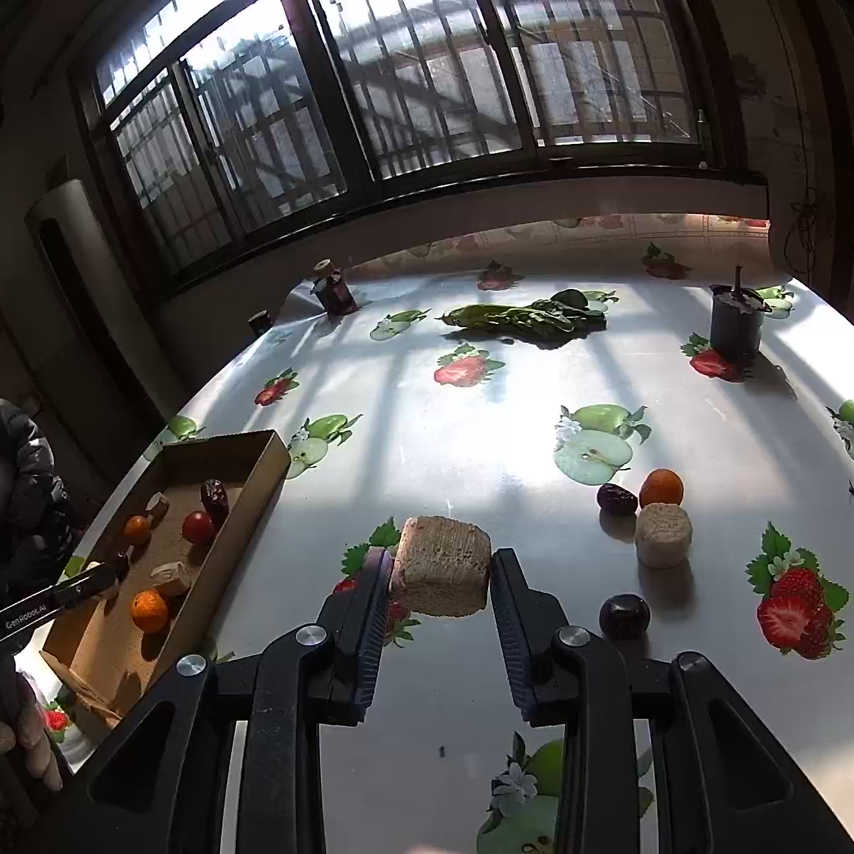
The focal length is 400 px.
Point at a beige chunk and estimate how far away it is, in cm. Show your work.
Location: (441, 570)
Opposite edges: (394, 562), (488, 570)
Size in pixels = √((488 − 394)² + (570 − 562)²) = 94 px
True size ≈ 2.6 cm
Depth = focal length × true size ÷ size in pixels = 400 × 2.6 ÷ 94 = 11.1 cm
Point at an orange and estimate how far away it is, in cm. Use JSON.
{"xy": [663, 487], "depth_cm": 21.2}
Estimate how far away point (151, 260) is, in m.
1.562
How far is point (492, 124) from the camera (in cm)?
99.2
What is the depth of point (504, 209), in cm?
106.6
